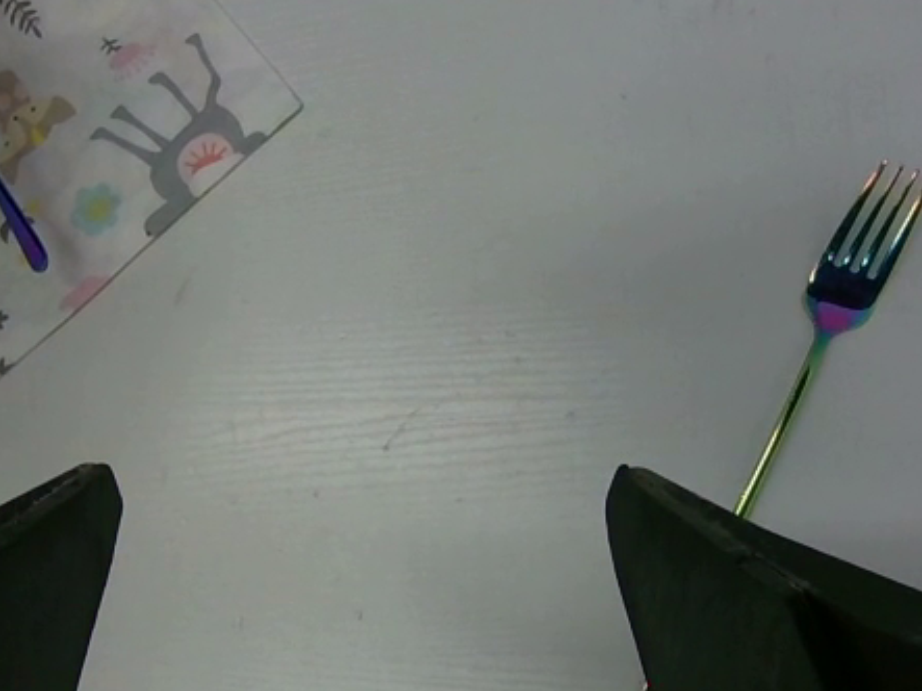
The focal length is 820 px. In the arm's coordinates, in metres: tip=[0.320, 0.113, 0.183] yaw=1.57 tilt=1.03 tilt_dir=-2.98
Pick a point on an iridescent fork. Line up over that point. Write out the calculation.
Iridescent fork: at (848, 282)
Where the gripper would land: (489, 489)
Offset right in the image: about 0.132 m
Offset up in the image: about 0.072 m
Image right, in the arm's axes = (cos(yaw), sin(yaw)) = (cos(1.57), sin(1.57)) = (0.001, 1.000)
Image up, in the arm's axes = (-sin(yaw), cos(yaw)) = (-1.000, 0.001)
Move = offset right * image right + offset up * image up = 0.132 * (0.001, 1.000) + 0.072 * (-1.000, 0.001) = (-0.072, 0.132) m
Target = tip + move = (0.320, 0.113) + (-0.072, 0.132) = (0.248, 0.245) m
Length of the move = sqrt((-0.072)^2 + 0.132^2) = 0.150 m
Lined up before moving (within 0.02 m)? 0.150 >= 0.02, so no
